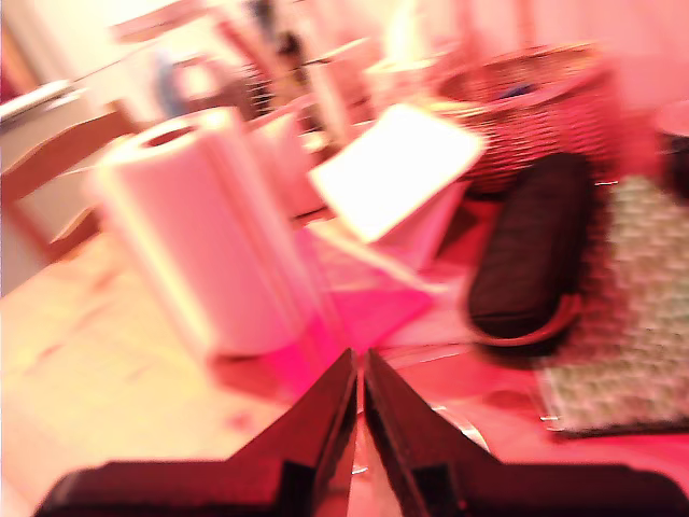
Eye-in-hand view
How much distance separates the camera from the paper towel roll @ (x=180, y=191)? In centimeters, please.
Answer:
37.0
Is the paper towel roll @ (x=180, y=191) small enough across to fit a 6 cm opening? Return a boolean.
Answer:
False
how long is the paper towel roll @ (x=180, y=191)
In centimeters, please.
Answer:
22.2
